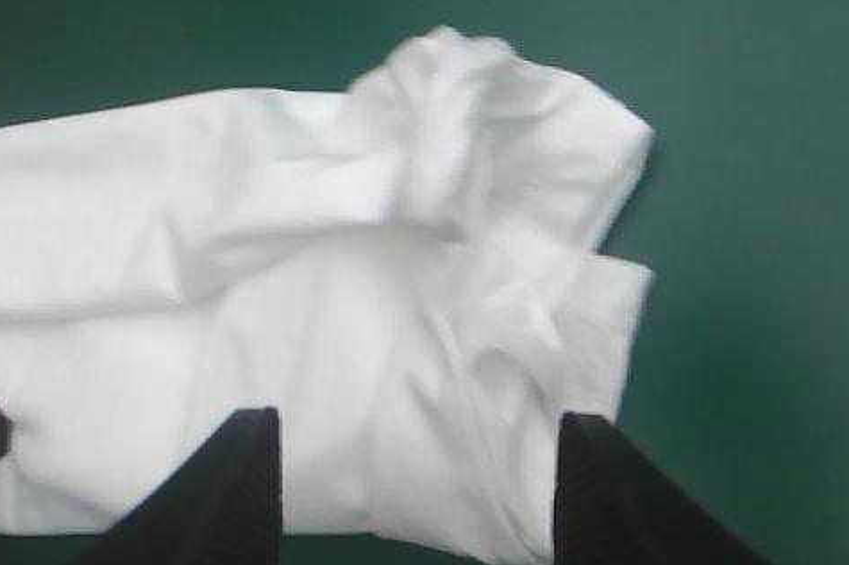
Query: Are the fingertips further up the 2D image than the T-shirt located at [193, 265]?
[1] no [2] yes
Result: 1
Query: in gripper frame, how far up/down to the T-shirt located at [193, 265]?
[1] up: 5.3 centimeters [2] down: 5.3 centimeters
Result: 2
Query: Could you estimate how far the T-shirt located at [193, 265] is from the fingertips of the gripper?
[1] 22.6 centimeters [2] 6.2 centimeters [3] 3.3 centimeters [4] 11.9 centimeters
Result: 1
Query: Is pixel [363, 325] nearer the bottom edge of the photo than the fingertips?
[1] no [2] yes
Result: 1
